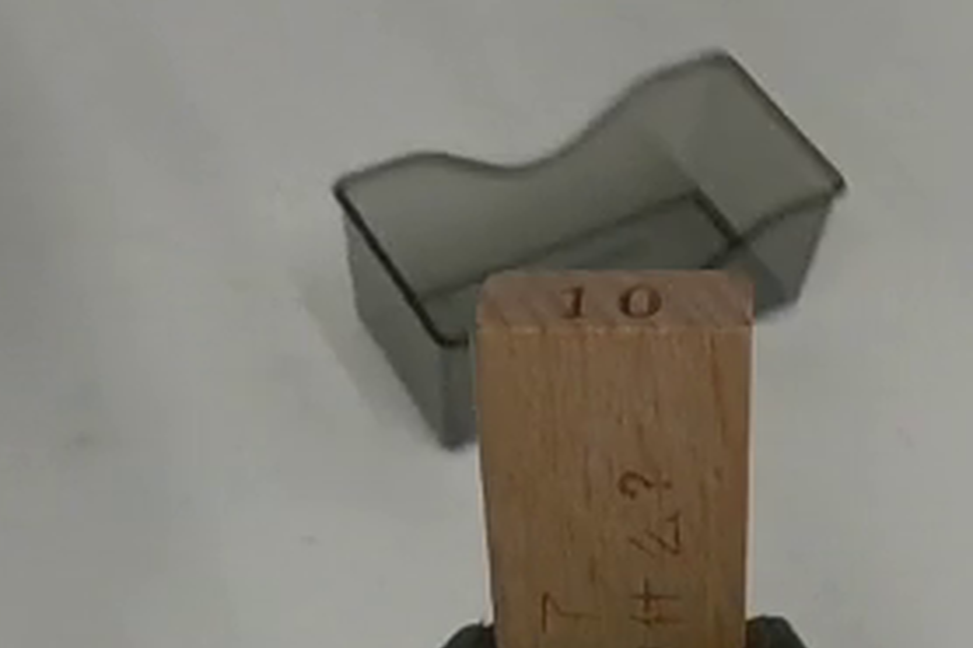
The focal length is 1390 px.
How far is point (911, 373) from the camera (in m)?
0.523
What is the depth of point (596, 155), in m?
0.520
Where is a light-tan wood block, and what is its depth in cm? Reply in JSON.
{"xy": [614, 376], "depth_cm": 12.6}
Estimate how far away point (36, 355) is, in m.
0.474
